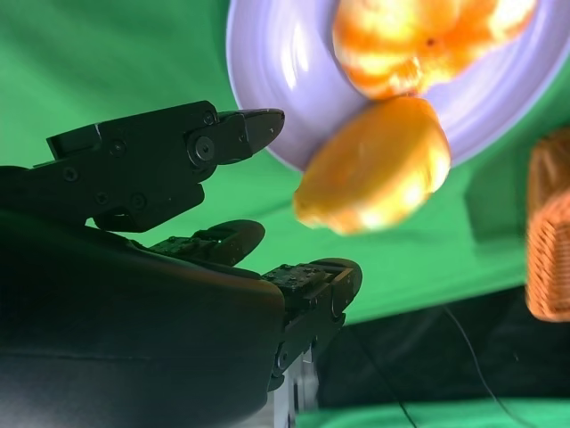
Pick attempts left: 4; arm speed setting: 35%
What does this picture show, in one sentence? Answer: It shows a black robot gripper beside a light purple dish and orange-yellow food-like items on a green surface.
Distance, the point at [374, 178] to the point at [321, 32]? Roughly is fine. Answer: About 9 centimetres
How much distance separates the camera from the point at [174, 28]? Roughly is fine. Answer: About 20 centimetres
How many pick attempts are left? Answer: 4 pick attempts
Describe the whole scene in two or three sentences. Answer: A black robotic gripper reaches in from the left over a bright green cloth. Near it are a pale purple dish and two orange-yellow items, one in the dish and a blurry one at its rim. Part of a brown woven basket shows at the right edge, and there is a dark area with thin cables near the bottom.
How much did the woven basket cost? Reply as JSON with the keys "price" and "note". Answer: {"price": null, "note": "The photo can't show what the basket cost."}
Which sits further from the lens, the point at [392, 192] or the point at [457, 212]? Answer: The point at [457, 212]
